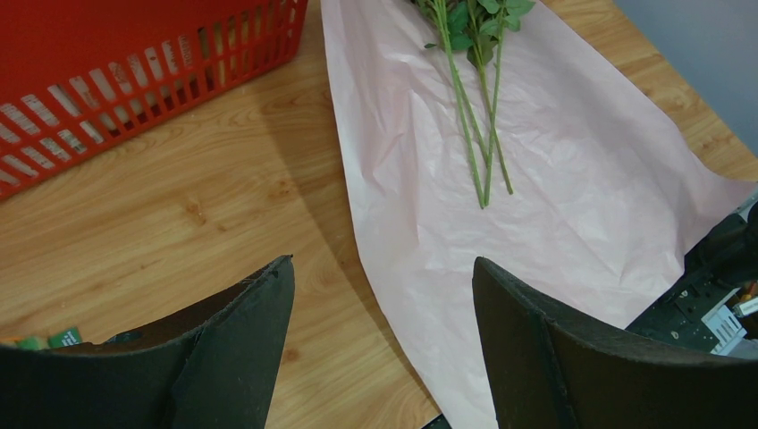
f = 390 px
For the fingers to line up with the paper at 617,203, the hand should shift 11.5 inches to the right.
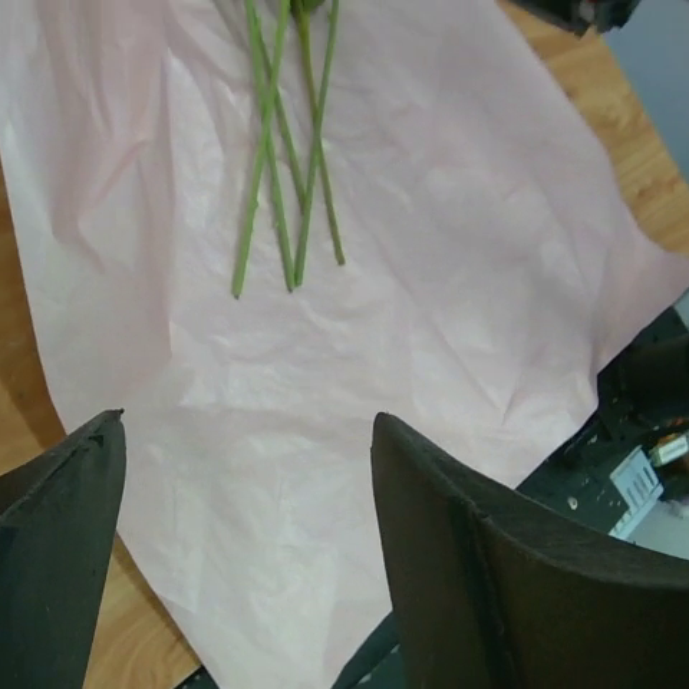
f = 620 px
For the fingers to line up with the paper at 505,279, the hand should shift 7.6 inches to the right.
